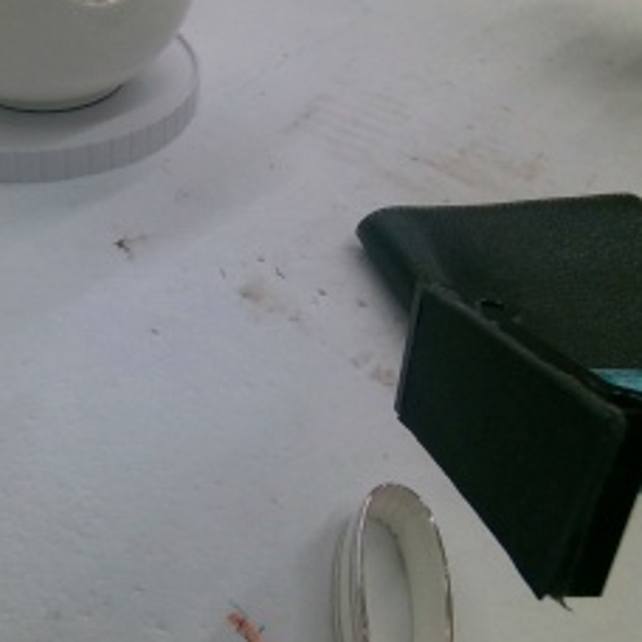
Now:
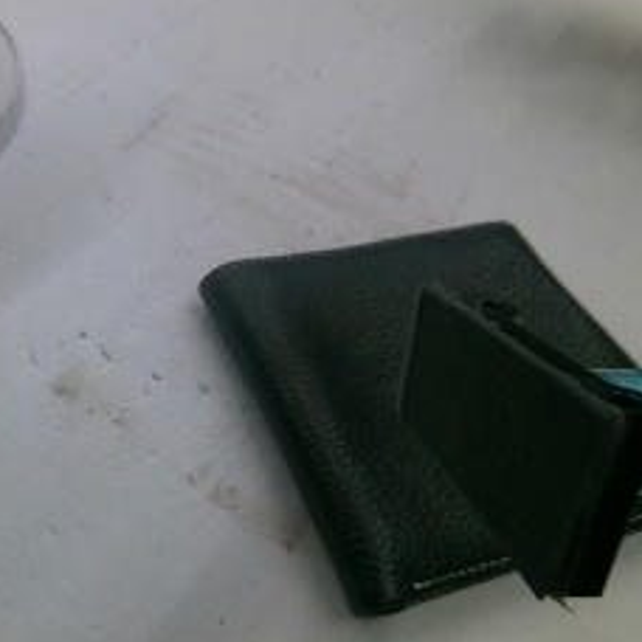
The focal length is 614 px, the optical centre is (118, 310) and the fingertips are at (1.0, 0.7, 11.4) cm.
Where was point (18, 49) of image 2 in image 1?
[196, 55]
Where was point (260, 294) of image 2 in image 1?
[412, 232]
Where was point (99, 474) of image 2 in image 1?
[282, 352]
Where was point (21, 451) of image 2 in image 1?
[219, 332]
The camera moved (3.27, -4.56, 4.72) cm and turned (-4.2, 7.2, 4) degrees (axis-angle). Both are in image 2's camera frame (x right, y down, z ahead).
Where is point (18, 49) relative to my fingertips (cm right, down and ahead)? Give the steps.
Match in image 1: (196, 55)
Lens distortion: small
With the camera's turn undone = (196, 55) rotated by (4.2, -7.2, -4) degrees = (100, 0)
Parallax in x = 100 - 18 = 82 px
Pixels from centre = 100 - 118 = -18 px
Depth = (focal length × move right - pixels from centre × move ahead) / parallax = (614 × 3.27 - (-18) × 4.72) / 82 = (2007.78 - (-84.96)) / 82 = 2092.74 / 82 = 25.5 cm
Right of the camera = (x - centre x) × depth / focal length = (18 - 118) × 25.5 / 614 = -4.2 cm
Down from the camera = (y - centre y) × depth / focal length = (49 - 310) × 25.5 / 614 = -10.8 cm
From the fingertips = (right, down, depth) - fingertips = (-4.2, -10.8, 25.5) - (1.0, 0.7, 11.4) = (-5.2, -11.5, 14.1) cm
Would the fingertips close on that exact spot? no
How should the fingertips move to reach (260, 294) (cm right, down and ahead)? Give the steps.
Match in image 1: (412, 232)
Lens distortion: small
With the camera's turn undone = (412, 232) rotated by (4.2, -7.2, -4) degrees = (318, 174)
Parallax in y = 174 - 294 = -120 px
Pixels from centre = 174 - 310 = -136 px
Depth = (focal length × move down - pixels from centre × move ahead) / parallax = (614 × (-4.56) - (-136) × 4.72) / (-120) = (-2799.84 - (-641.92)) / (-120) = -2157.92 / (-120) = 18.0 cm
Right of the camera = (x - centre x) × depth / focal length = (260 - 118) × 18.0 / 614 = 4.2 cm
Down from the camera = (y - centre y) × depth / focal length = (294 - 310) × 18.0 / 614 = -0.5 cm
From the fingertips = (right, down, depth) - fingertips = (4.2, -0.5, 18.0) - (1.0, 0.7, 11.4) = (3.2, -1.2, 6.6) cm
Would the fingertips close on that exact spot? no
